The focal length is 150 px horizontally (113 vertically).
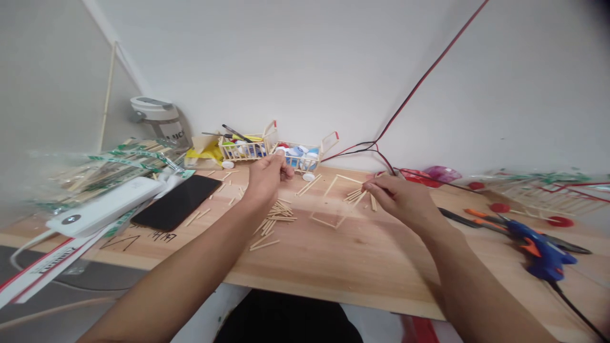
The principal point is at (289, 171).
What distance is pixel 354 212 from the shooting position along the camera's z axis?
342 mm

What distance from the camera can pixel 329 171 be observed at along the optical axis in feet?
1.626

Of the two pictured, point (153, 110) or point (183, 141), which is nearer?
point (153, 110)

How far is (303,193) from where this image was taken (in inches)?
14.84

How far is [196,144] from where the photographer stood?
0.383 meters

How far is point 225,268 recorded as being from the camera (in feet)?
0.658

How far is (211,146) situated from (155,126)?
17.1cm

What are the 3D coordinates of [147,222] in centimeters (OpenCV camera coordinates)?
(-67.7, 32.0, 71.9)

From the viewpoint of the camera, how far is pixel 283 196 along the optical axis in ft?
1.184

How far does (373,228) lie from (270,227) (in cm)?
21.3

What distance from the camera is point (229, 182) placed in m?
0.382

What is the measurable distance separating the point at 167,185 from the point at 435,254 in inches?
19.63

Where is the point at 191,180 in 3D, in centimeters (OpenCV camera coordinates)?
(-51.6, 6.4, 79.4)

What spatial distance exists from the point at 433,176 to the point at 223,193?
57.1cm

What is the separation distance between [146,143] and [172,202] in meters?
0.550

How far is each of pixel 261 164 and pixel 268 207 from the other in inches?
3.63

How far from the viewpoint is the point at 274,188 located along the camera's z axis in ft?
0.748

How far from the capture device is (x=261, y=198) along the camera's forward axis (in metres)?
0.212

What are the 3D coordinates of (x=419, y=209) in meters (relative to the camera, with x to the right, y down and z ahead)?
(0.180, 0.070, 0.209)
